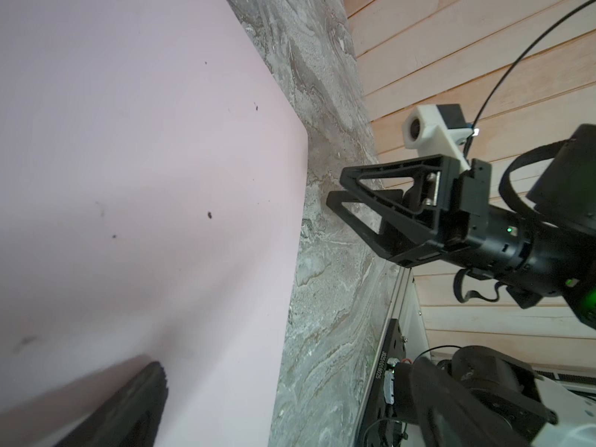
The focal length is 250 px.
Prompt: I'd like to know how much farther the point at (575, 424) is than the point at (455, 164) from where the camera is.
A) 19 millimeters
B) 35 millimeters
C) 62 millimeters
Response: B) 35 millimeters

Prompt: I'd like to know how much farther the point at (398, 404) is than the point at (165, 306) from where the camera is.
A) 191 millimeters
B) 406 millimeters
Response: A) 191 millimeters

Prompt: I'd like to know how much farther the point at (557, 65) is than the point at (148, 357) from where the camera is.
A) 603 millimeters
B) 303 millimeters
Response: B) 303 millimeters

